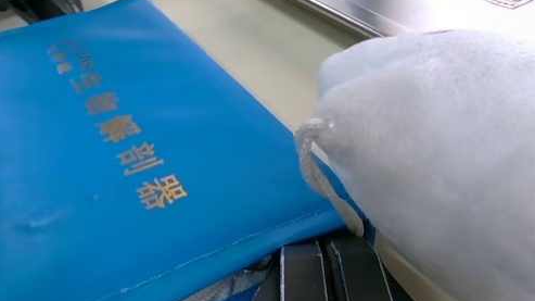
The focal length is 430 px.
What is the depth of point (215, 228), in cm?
9.3
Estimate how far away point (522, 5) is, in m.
0.21
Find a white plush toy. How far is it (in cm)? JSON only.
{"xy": [471, 165], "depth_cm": 6.3}
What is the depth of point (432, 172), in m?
0.07
